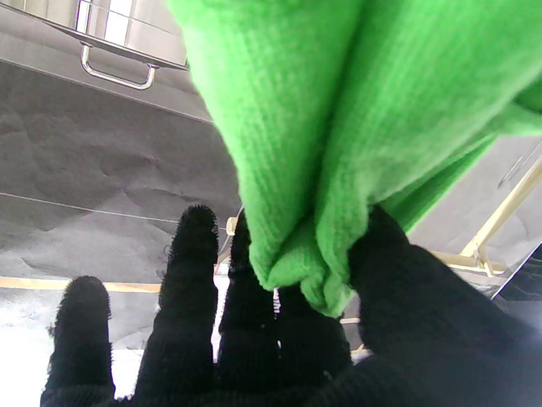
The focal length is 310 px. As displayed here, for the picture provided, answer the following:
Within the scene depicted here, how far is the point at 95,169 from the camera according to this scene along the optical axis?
16.47 inches

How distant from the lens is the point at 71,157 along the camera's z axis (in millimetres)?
401

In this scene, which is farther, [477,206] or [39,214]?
[477,206]

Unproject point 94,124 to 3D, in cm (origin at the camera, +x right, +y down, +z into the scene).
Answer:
(-23.9, -10.8, 39.6)

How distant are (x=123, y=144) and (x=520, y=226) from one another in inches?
45.53

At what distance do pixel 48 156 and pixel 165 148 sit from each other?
156 millimetres

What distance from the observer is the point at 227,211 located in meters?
0.535

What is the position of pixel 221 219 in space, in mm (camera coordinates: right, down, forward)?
(-88, 28, 538)

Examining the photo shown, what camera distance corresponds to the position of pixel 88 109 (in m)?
0.387

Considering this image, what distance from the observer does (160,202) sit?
476 mm

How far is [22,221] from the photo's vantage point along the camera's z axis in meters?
0.407

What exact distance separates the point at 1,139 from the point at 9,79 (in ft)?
0.252

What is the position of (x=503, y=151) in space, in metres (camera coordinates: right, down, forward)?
(0.560, -0.126, 0.807)

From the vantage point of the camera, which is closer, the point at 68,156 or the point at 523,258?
the point at 68,156

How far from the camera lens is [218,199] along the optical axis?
20.32 inches

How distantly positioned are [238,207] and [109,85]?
27.1 centimetres

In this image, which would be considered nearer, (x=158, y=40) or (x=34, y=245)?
(x=158, y=40)

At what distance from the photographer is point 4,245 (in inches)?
16.06

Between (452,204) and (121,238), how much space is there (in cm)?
78.8

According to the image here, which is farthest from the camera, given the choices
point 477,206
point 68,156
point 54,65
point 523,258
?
point 523,258

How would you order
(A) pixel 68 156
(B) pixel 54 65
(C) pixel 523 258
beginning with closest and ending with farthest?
(B) pixel 54 65
(A) pixel 68 156
(C) pixel 523 258

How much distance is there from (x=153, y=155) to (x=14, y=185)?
0.192m

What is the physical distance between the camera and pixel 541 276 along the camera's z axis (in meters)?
4.387
